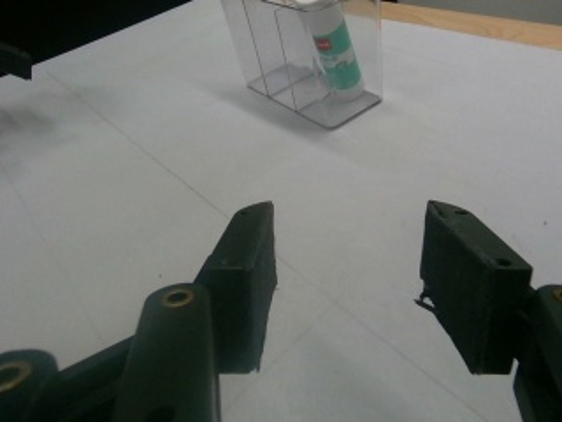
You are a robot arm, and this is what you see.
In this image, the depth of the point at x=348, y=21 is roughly 26.4 centimeters.
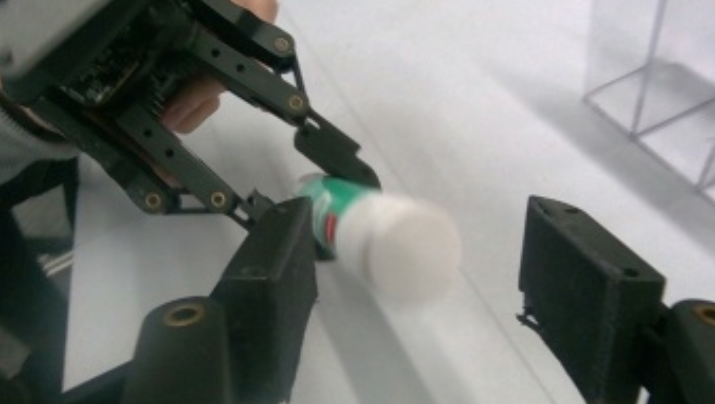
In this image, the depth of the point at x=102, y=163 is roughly 16.3 centimeters.
